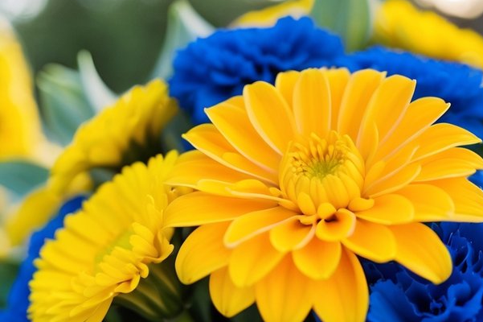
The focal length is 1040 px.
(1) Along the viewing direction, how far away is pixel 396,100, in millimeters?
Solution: 268 mm
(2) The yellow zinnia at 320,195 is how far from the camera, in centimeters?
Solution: 25.6 cm
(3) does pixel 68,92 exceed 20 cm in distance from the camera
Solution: yes
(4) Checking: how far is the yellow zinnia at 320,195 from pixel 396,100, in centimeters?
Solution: 3.3 cm
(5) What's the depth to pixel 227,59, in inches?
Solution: 11.7 in
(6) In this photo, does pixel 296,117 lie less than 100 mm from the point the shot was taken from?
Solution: no
